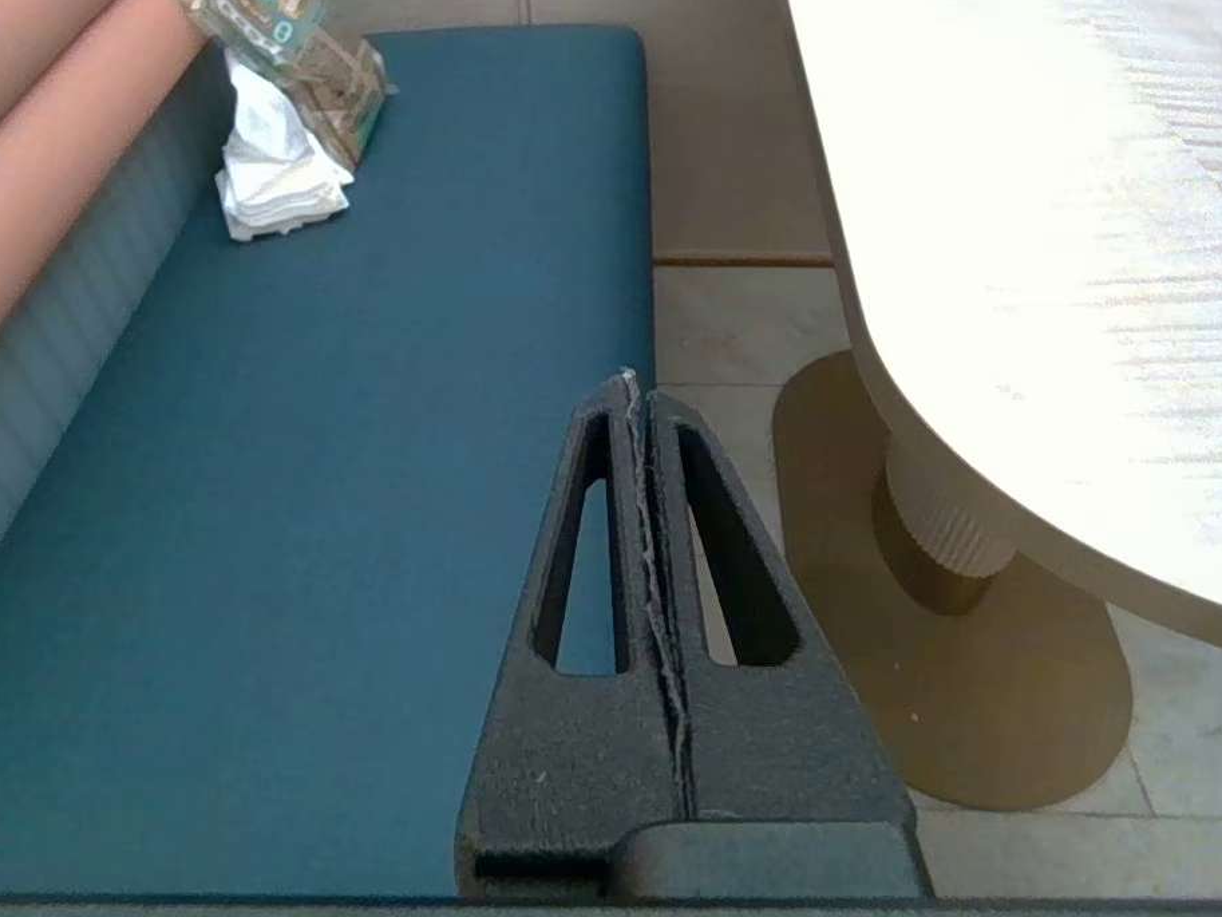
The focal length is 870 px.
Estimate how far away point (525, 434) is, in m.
0.761
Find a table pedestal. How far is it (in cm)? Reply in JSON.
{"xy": [975, 644], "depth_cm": 111.9}
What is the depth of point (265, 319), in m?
0.892
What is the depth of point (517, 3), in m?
1.408
